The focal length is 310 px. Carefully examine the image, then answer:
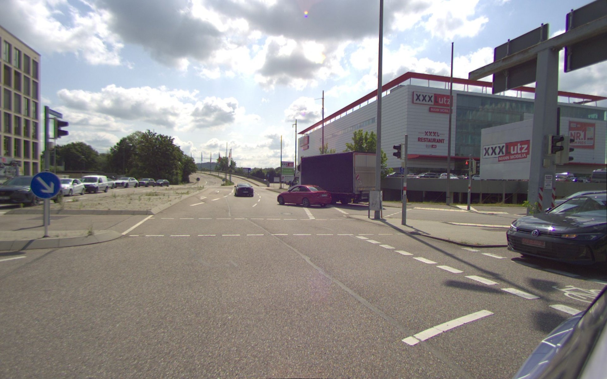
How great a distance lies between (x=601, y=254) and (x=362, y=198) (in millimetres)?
16448

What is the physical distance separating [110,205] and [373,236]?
13050 millimetres

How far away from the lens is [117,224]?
1033 cm

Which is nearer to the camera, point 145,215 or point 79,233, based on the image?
point 79,233

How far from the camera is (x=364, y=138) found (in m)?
36.7

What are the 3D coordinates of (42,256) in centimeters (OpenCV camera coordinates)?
(-508, 134, 620)

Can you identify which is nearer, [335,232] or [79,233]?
[79,233]

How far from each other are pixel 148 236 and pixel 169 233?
69 cm

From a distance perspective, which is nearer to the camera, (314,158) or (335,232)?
(335,232)

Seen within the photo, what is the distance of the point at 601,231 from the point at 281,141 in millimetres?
62546

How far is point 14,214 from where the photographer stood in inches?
474

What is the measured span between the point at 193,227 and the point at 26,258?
465 cm

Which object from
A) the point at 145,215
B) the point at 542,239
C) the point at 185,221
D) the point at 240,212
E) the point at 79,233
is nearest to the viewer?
the point at 542,239

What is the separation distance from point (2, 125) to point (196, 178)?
1137 inches

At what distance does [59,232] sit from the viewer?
28.5ft

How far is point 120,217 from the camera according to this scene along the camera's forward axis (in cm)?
1213

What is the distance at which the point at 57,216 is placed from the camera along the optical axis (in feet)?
38.4

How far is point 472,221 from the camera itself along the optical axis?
1335 cm

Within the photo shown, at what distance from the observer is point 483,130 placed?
26994 mm

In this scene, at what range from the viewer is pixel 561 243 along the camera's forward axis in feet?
19.4

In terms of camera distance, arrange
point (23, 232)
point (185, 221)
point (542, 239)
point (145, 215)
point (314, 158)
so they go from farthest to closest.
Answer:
point (314, 158)
point (145, 215)
point (185, 221)
point (23, 232)
point (542, 239)

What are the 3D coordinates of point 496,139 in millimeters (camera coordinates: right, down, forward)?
(16120, -3650, 25706)

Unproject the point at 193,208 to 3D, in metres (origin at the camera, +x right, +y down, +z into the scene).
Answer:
(-5.86, 1.19, 17.40)
